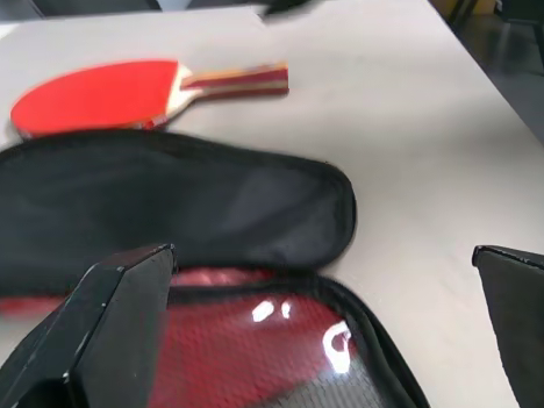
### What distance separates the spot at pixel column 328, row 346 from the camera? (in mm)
200 millimetres

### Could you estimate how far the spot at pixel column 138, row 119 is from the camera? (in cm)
40.0 centimetres

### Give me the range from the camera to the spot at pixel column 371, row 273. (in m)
0.245 metres

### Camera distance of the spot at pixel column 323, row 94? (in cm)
43.8 centimetres

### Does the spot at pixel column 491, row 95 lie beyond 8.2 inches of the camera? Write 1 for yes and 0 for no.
1

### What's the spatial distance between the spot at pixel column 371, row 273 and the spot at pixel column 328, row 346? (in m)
0.059 metres

